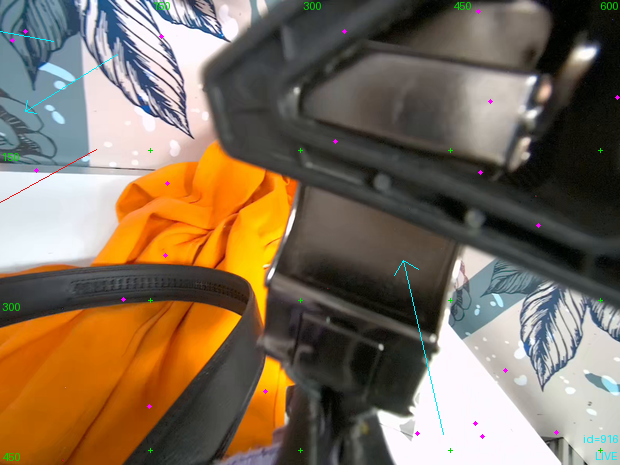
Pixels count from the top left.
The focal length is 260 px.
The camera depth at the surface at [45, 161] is 39cm.
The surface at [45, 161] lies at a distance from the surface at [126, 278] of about 27cm.
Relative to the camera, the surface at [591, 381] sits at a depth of 43cm.
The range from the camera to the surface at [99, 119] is 40cm.
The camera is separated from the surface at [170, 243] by 31cm.
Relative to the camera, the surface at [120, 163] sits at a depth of 45cm.
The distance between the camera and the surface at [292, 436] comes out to 7cm.
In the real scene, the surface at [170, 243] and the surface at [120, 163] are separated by 23cm, point to point.
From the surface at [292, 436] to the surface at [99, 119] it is 48cm.
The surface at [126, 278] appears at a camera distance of 26cm.
